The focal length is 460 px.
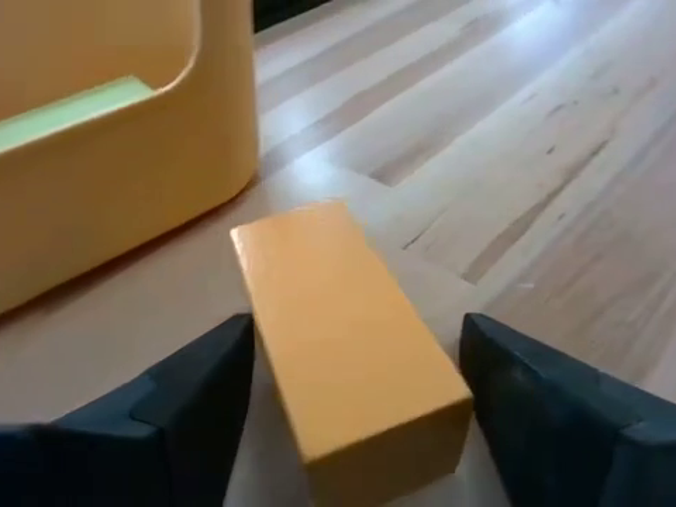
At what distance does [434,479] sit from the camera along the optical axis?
0.284ft

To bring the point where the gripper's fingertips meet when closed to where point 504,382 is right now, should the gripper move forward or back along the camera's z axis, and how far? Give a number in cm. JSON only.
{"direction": "back", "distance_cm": 2.2}

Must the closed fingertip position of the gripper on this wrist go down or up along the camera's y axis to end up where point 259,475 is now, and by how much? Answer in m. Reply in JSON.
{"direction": "down", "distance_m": 0.025}

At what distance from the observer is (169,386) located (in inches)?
2.69

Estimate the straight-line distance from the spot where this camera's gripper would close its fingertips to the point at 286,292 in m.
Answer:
0.028

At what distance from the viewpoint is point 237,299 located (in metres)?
0.125

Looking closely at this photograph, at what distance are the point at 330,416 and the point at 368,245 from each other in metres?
0.041

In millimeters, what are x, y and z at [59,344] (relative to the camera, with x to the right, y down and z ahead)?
(-75, 25, 120)

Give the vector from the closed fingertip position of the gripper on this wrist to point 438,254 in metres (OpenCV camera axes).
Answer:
(0.022, -0.020, 0.019)

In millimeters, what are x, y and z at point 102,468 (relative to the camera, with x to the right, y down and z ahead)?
(-23, 21, 43)

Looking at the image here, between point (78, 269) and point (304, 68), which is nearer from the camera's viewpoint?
point (78, 269)

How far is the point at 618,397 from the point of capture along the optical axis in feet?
0.224

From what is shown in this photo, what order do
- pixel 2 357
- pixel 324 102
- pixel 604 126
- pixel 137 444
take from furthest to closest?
pixel 324 102 > pixel 604 126 > pixel 2 357 > pixel 137 444

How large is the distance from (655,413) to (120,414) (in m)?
0.073

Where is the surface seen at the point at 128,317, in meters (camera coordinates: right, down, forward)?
(-0.058, 0.018, 0.124)

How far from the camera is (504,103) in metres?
0.184

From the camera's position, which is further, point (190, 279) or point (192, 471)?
point (190, 279)

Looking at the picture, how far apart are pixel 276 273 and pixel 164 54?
17.1 centimetres

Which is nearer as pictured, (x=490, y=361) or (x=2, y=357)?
(x=490, y=361)

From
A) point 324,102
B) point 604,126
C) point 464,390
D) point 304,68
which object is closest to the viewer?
point 464,390

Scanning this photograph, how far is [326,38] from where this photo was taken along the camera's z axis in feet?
0.852

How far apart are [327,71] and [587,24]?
0.432ft

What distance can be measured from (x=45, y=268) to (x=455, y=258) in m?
0.118

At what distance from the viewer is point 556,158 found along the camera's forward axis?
15.4 cm

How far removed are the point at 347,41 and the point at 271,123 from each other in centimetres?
9.0

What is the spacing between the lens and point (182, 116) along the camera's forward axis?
0.126 m

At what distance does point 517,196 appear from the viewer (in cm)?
14.3
